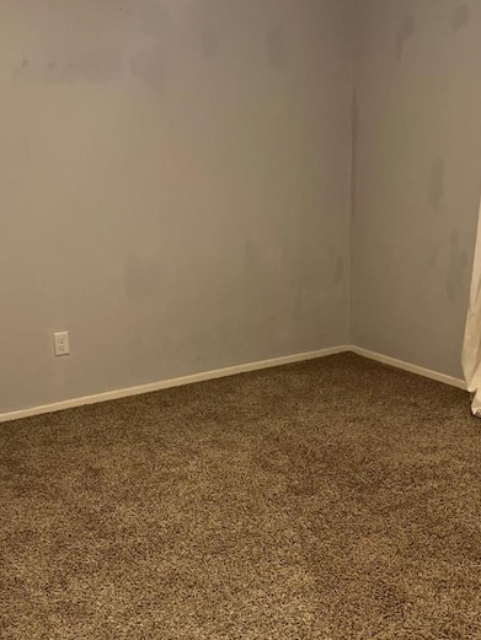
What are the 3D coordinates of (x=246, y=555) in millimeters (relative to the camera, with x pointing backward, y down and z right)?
(-2513, 772, 20)

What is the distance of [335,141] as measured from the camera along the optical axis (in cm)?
455

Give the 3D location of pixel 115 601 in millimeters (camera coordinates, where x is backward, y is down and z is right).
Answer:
(-2287, 841, -375)

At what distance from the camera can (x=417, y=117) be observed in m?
4.14

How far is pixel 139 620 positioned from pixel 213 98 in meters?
2.78

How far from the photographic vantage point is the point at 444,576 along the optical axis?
93.0 inches

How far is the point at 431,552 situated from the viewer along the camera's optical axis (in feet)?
8.20

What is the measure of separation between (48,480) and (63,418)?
0.72m

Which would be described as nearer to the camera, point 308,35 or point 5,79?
point 5,79

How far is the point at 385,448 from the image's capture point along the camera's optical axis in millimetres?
3338

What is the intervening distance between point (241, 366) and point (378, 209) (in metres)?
1.20

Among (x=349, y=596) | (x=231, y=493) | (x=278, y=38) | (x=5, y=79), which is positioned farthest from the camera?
(x=278, y=38)

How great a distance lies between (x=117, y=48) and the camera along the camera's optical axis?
379 cm

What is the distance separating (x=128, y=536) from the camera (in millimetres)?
2652

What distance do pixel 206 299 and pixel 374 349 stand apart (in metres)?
1.12

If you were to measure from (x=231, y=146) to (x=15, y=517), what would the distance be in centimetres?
230

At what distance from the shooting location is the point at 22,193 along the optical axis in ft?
12.0

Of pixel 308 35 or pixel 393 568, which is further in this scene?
pixel 308 35

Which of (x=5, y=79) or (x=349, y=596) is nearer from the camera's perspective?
(x=349, y=596)

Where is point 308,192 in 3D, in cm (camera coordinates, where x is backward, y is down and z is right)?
(-450, -74, 39)

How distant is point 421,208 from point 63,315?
6.50 ft

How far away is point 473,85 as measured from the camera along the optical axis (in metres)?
3.80

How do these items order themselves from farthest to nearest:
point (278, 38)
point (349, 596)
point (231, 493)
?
point (278, 38) > point (231, 493) > point (349, 596)
